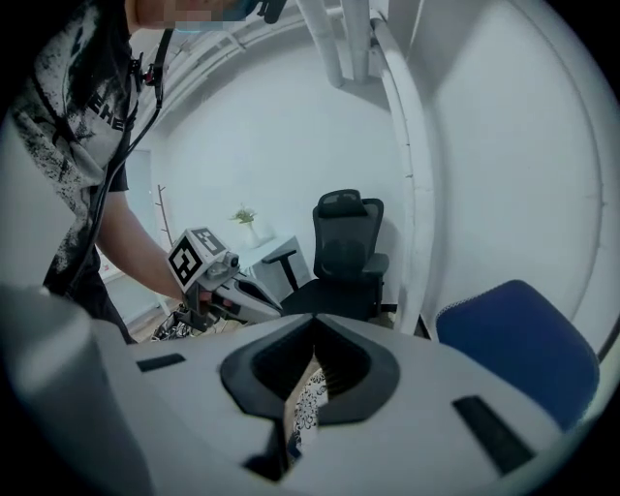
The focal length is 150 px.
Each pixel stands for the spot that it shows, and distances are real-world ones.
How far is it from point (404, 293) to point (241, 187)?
161.0 centimetres

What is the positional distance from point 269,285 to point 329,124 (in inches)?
49.50

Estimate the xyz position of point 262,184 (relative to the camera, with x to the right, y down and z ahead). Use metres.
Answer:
(-0.469, -0.557, 1.235)

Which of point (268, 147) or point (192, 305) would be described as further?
point (268, 147)

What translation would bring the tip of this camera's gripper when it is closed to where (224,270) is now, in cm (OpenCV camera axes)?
(-12.6, -1.5, 8.9)

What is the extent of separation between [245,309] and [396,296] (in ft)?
4.390

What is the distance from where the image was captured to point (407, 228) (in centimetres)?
69.5

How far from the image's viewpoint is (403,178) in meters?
0.636

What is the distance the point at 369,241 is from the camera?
34.71 inches

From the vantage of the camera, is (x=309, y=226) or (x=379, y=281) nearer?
(x=379, y=281)

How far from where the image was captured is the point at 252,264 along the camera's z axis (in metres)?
0.753

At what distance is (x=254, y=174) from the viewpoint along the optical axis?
122.8 centimetres

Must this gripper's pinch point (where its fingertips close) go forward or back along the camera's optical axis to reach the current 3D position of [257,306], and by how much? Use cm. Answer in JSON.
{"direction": "forward", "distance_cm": 7.9}

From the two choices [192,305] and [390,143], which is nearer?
[192,305]

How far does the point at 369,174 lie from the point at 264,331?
1.167 meters

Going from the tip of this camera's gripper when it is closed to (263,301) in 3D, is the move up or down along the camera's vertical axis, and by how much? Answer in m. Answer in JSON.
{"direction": "down", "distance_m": 0.031}

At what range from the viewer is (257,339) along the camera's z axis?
0.065 meters

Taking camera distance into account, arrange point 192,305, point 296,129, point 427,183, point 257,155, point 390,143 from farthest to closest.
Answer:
point 257,155, point 296,129, point 390,143, point 427,183, point 192,305

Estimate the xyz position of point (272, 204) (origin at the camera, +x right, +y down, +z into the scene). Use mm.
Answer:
(-366, -365, 1258)

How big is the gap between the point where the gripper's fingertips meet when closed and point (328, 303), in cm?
75.8

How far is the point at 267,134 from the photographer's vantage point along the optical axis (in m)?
1.092

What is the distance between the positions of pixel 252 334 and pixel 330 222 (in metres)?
0.995

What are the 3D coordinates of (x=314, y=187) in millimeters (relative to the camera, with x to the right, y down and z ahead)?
(8, -466, 1124)

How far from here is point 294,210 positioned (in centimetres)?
122.0

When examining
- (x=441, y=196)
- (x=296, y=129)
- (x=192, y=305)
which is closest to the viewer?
(x=192, y=305)

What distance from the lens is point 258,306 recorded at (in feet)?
0.611

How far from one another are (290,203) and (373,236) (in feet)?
2.412
